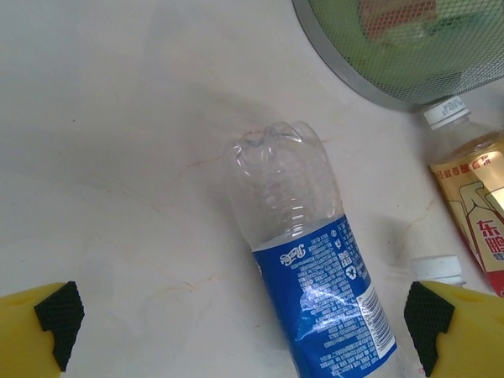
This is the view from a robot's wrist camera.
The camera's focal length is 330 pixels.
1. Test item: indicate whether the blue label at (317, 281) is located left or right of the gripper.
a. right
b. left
a
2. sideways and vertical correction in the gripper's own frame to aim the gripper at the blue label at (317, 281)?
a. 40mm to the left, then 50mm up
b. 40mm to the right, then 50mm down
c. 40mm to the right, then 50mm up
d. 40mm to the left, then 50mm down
b
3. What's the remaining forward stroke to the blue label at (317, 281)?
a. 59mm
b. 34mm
a
